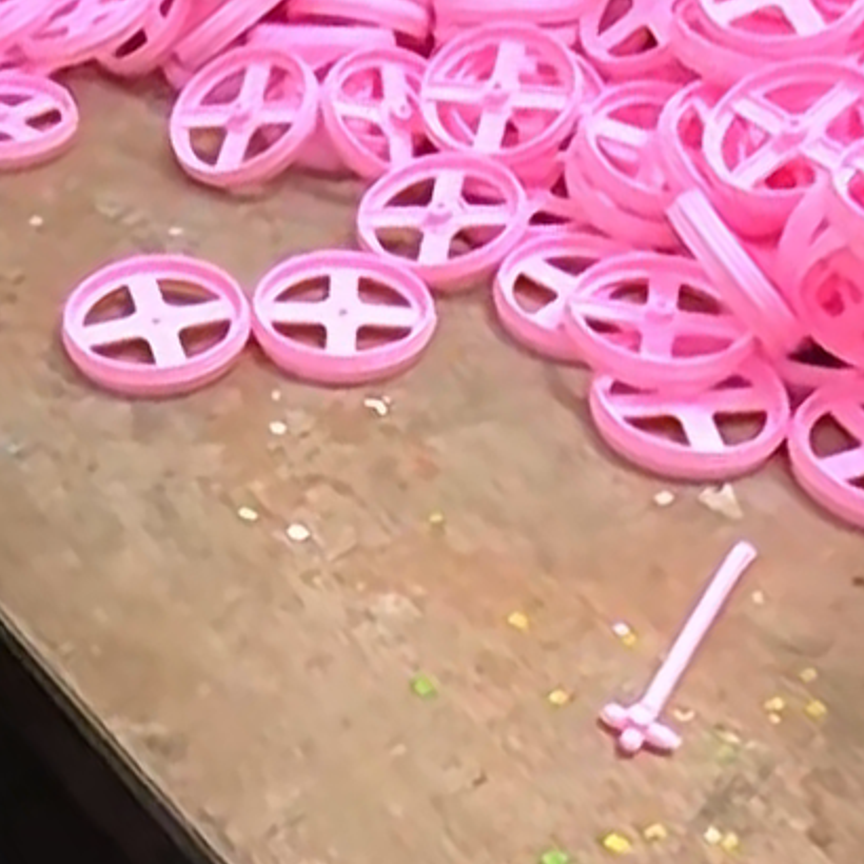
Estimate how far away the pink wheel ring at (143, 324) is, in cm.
49.7
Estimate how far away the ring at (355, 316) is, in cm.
50.4
